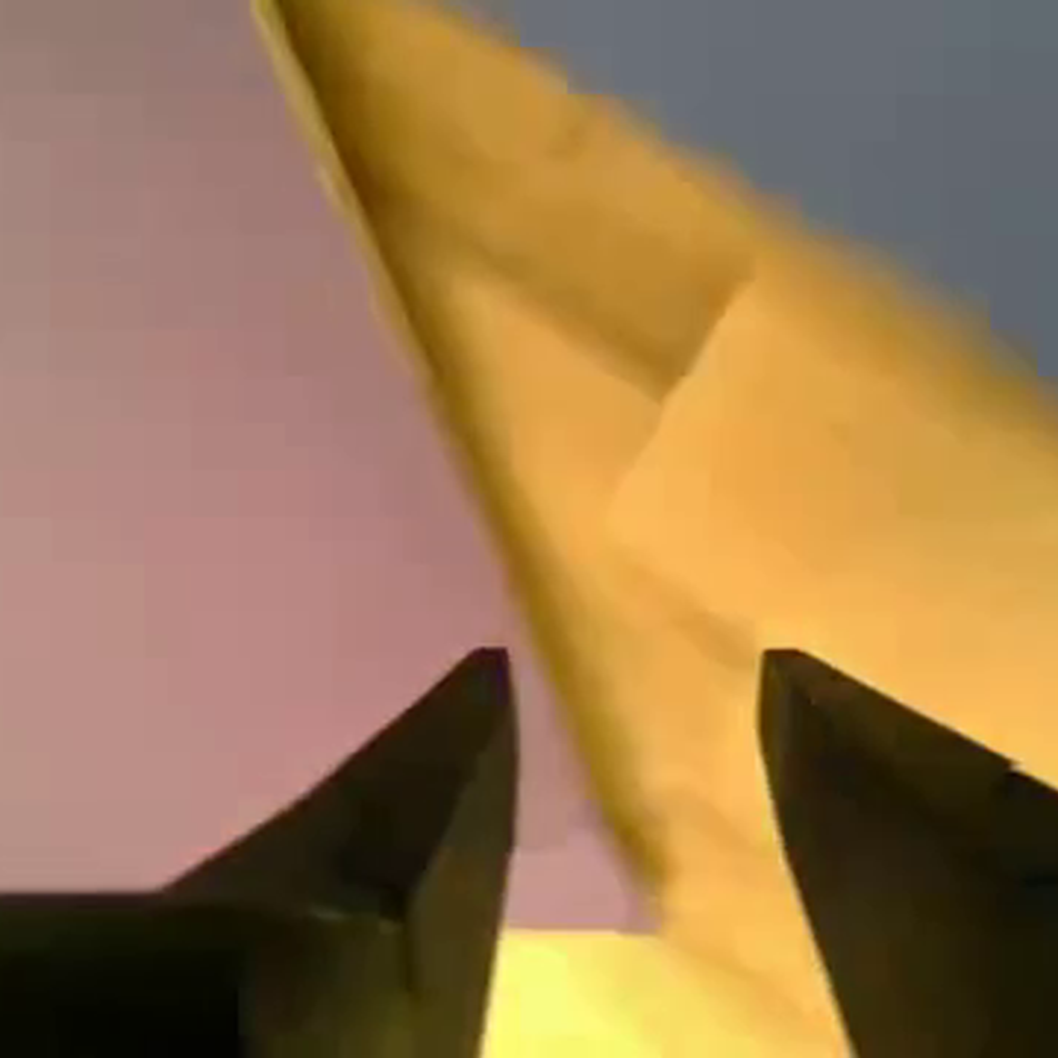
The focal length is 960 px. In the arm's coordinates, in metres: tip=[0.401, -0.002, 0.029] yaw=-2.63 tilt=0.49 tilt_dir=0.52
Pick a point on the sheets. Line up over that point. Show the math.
Sheets: at (636, 692)
Where the gripper would land: (745, 593)
Gap right in the picture ≈ -0.016 m
Gap up in the picture ≈ -0.020 m
Picture right, in the arm's axes = (cos(yaw), sin(yaw)) = (cos(-2.63), sin(-2.63)) = (-0.872, -0.490)
Picture up, in the arm's axes = (-sin(yaw), cos(yaw)) = (0.490, -0.872)
Move = gap right × picture right + gap up × picture up = -0.016 × (-0.872, -0.490) + (-0.020) × (0.490, -0.872) = (0.004, 0.025) m
New position = tip + move = (0.401, -0.002) + (0.004, 0.025) = (0.405, 0.023) m
Length of the move = √(0.004² + 0.025²) = 0.025 m
Lined up to begin with (within 0.02 m)? 0.025 ≥ 0.02, so no
